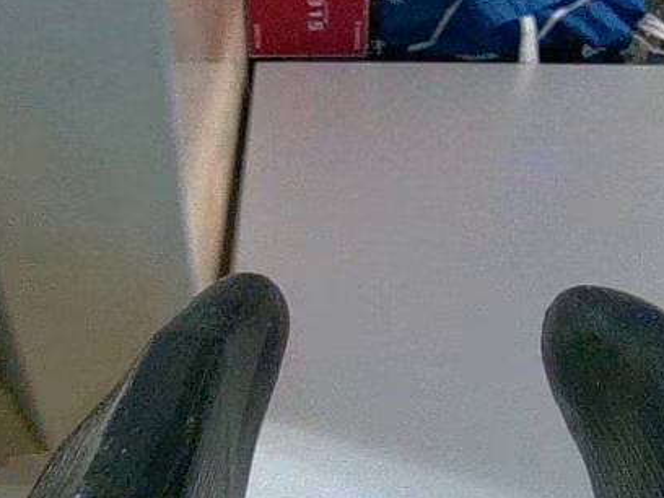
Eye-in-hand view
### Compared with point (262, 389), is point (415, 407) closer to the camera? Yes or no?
No.

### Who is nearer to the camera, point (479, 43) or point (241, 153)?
It's point (241, 153).

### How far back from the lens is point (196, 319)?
Around 8.2 cm.

